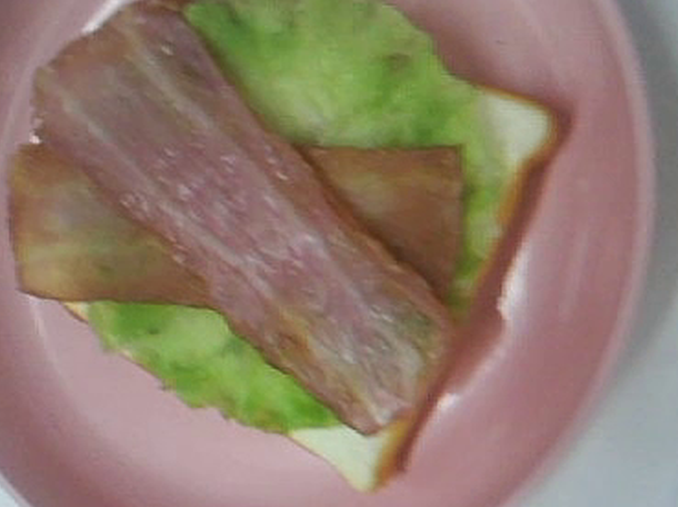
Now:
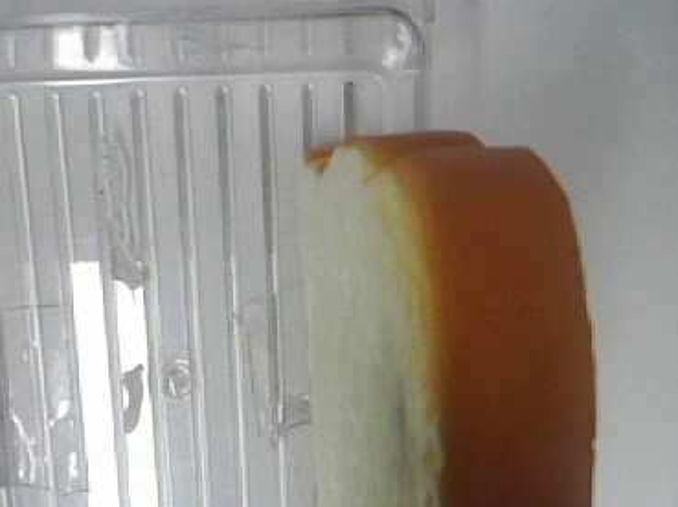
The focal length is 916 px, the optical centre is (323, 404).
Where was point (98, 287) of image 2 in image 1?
out of view
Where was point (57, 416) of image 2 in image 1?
out of view
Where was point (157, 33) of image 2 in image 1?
out of view
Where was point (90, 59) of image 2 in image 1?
out of view
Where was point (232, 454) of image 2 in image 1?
out of view
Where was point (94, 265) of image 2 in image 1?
out of view
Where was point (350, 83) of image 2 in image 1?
out of view
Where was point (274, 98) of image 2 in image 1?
out of view
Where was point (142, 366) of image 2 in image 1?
out of view
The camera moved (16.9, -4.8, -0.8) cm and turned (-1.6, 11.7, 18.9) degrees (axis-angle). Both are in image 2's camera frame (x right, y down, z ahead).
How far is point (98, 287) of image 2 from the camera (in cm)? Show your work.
Same point in image 1: out of view, so can't triangulate
Depth ≈ 25.4 cm
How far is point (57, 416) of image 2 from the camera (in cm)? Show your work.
Same point in image 1: out of view, so can't triangulate
Depth ≈ 26.2 cm
